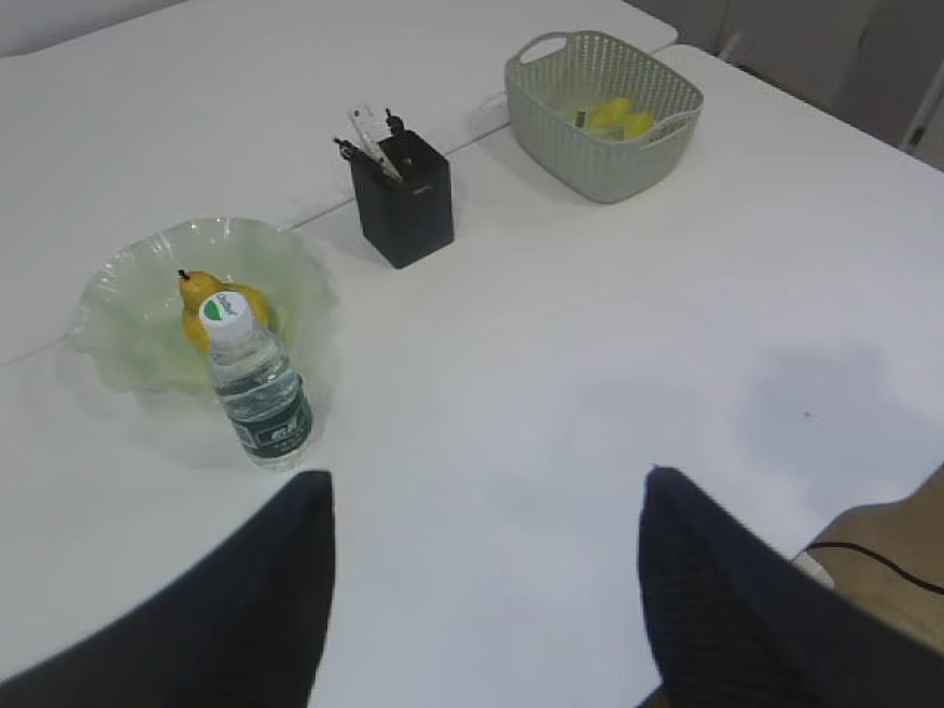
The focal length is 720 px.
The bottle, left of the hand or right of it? Left.
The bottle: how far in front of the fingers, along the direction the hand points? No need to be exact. 36 cm.
